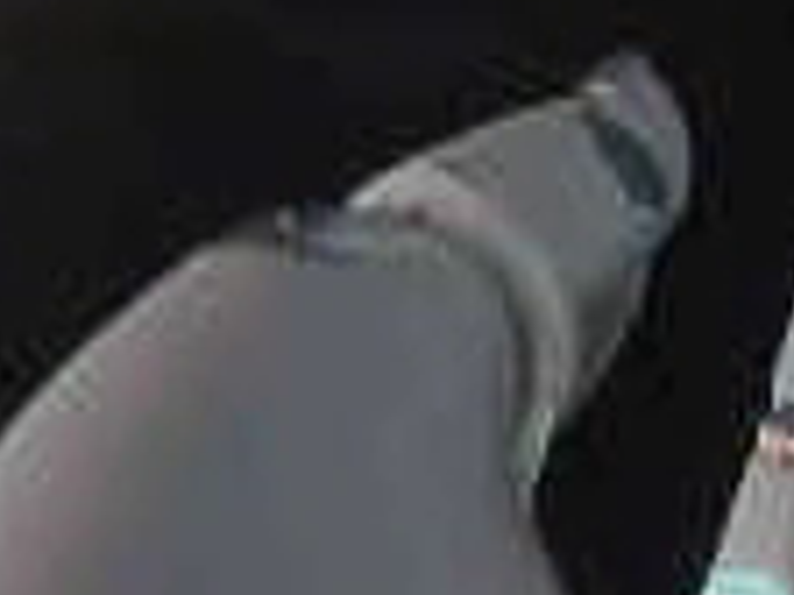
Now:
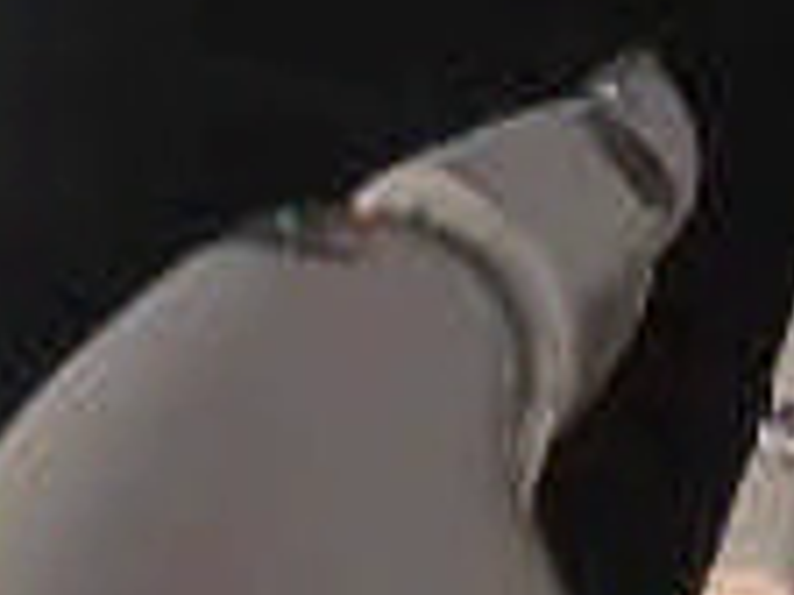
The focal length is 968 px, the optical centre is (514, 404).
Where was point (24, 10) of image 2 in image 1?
out of view
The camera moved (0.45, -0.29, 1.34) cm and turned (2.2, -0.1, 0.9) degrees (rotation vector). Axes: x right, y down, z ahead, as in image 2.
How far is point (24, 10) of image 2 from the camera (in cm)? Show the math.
In image 1: out of view, so can't triangulate
Depth ≈ 108.2 cm
